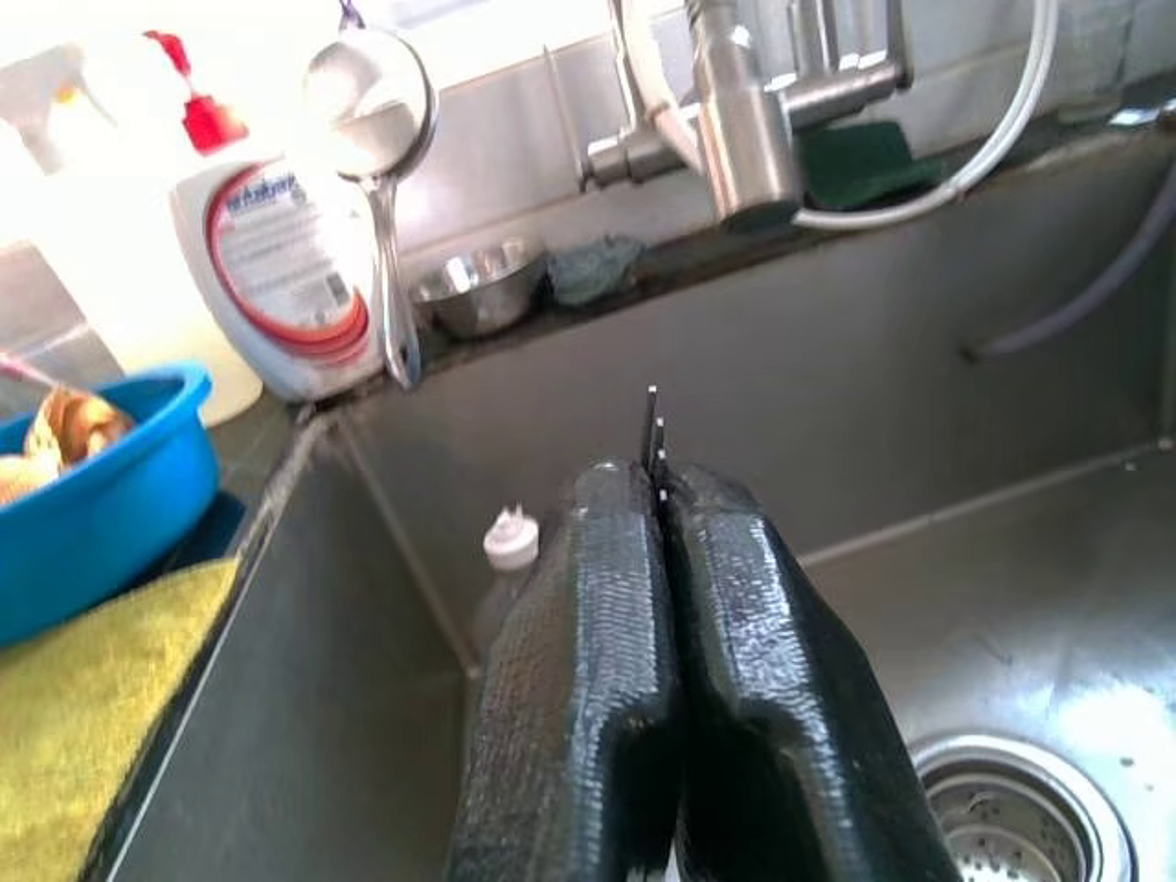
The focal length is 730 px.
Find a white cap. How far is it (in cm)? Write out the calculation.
Position in the image: (511, 537)
Edges: (510, 509), (510, 570)
Size in pixels = 570 − 509 = 61 px
Actual size ≈ 3.1 cm
Depth = focal length × actual size ÷ size in pixels = 730 × 3.1 ÷ 61 = 37.1 cm
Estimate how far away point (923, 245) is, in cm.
42.2
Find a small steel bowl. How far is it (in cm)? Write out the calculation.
Position in the image: (480, 293)
Edges: (425, 311), (544, 272)
Size in pixels = √((544 − 425)² + (311 − 272)²) = 125 px
Actual size ≈ 7.2 cm
Depth = focal length × actual size ÷ size in pixels = 730 × 7.2 ÷ 125 = 42.0 cm
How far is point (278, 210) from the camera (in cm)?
37.8
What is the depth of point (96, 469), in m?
0.266
